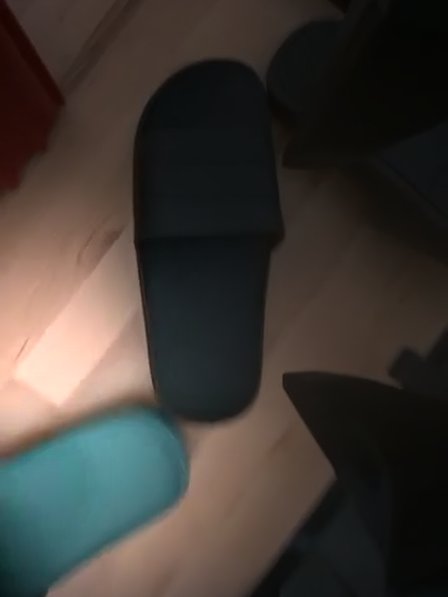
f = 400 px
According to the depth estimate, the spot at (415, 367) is 31.0 cm from the camera.
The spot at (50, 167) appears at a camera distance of 27.6 cm.
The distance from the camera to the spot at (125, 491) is 27.2 cm.
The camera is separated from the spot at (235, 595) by 30.6 cm.
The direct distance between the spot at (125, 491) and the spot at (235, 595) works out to 12.9 cm.
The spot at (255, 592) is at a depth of 30.8 cm.
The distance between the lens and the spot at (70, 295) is 28.2 cm.
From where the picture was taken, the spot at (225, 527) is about 30.4 cm away.
